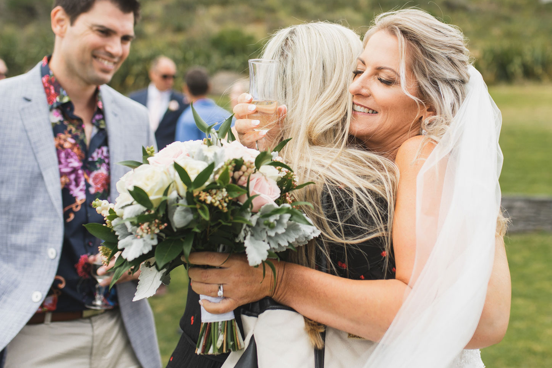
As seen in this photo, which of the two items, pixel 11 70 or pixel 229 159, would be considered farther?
pixel 11 70

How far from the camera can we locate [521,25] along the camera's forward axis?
38753 mm

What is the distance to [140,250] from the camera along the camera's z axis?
146cm

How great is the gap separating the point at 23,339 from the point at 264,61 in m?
1.79

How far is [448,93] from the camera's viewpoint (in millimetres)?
2020

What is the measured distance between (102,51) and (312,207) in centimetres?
178

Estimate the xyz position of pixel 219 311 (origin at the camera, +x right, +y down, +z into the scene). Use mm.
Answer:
(-183, 414, 1674)

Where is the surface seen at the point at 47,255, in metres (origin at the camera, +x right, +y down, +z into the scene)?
(-1.10, 0.34, 2.53)

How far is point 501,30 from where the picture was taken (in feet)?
121

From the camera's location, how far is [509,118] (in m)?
18.0

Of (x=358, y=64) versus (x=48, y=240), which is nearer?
(x=358, y=64)

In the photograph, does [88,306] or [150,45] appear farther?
[150,45]

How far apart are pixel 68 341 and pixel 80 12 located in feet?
5.64

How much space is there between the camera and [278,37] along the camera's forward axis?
223 centimetres

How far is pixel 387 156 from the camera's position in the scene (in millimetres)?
2094

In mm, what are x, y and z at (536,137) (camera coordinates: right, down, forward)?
(8228, -1457, 15365)

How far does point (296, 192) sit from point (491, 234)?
69 centimetres

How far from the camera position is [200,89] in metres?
7.19

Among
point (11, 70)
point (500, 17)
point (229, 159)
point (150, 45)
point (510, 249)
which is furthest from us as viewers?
point (500, 17)

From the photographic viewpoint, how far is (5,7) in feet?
168

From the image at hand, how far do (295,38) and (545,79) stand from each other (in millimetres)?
25189

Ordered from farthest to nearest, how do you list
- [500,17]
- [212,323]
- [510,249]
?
[500,17] > [510,249] > [212,323]

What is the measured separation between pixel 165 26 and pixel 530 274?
36218 millimetres
